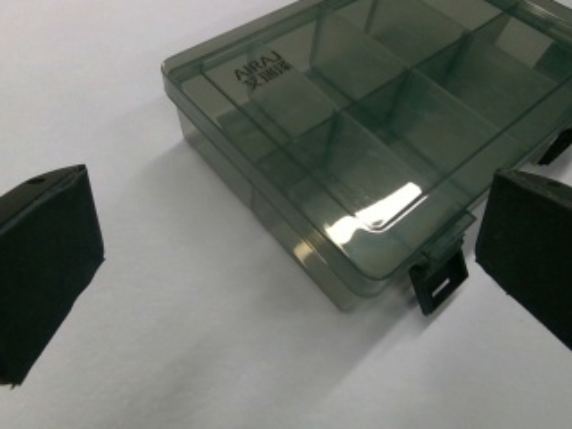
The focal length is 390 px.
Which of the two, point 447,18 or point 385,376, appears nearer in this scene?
point 385,376

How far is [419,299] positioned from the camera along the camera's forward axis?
15.9cm

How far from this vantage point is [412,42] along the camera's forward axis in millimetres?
237

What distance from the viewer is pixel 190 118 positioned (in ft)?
0.570

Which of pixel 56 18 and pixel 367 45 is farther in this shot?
pixel 56 18

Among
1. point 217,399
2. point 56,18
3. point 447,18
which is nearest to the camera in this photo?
point 217,399

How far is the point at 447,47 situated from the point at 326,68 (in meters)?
0.066

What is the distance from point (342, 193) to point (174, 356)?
0.091 m

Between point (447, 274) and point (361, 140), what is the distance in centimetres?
6.6

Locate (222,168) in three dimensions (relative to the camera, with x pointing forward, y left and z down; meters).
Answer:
(0.188, 0.031, -0.022)

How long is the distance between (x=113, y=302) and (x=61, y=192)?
0.100 metres

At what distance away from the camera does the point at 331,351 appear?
158 mm

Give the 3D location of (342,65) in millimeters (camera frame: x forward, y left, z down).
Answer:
(222, -32, -85)

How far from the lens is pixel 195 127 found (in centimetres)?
18.6

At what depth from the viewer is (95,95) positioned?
8.65 inches

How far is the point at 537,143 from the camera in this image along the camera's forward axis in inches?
6.54

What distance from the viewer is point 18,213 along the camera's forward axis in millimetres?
63
